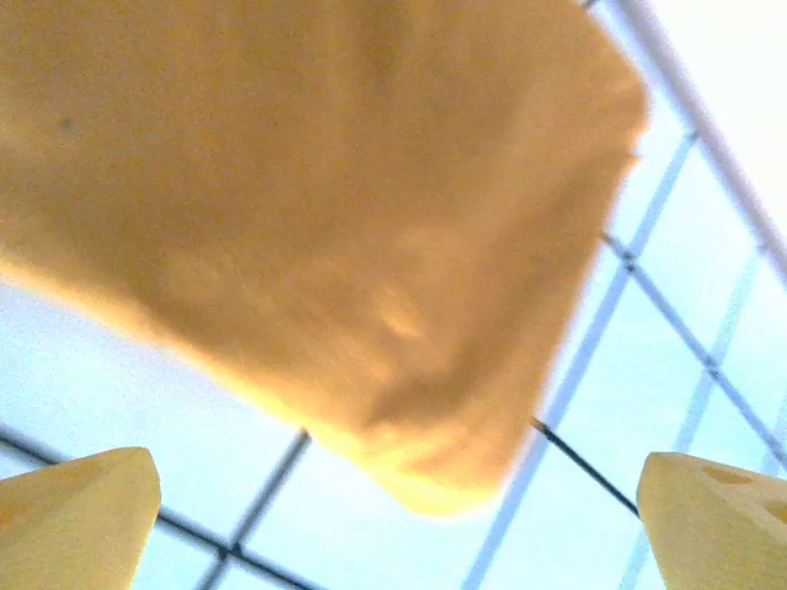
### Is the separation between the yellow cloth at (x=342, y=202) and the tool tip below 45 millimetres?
No.

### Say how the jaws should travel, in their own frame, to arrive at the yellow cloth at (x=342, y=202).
15 millimetres left, 37 millimetres up and 60 millimetres forward.

